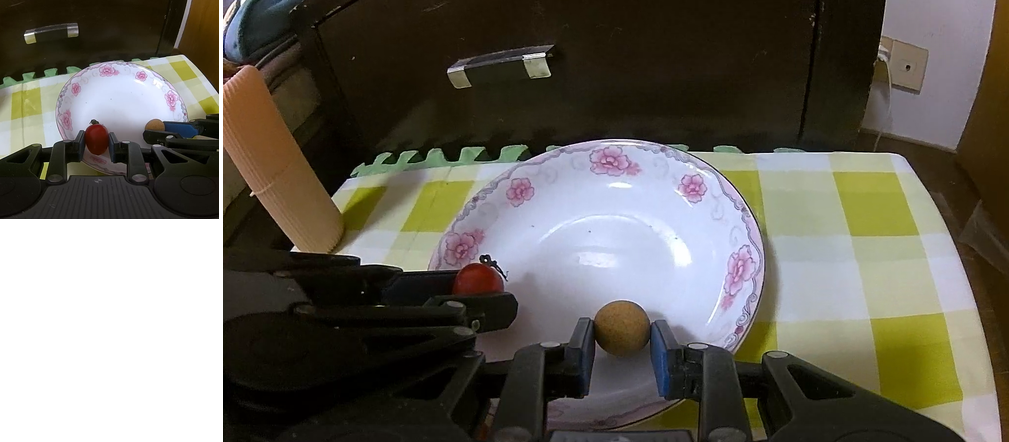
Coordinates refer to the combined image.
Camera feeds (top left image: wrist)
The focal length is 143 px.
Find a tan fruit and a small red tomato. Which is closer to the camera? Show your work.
Tan fruit: at (154, 125), depth ≈ 17.2 cm
Small red tomato: at (96, 139), depth ≈ 14.2 cm
Compare the depths: 14.2 < 17.2
Answer: small red tomato
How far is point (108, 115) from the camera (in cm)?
20.9
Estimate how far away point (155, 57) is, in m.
0.312
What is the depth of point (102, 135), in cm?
14.4
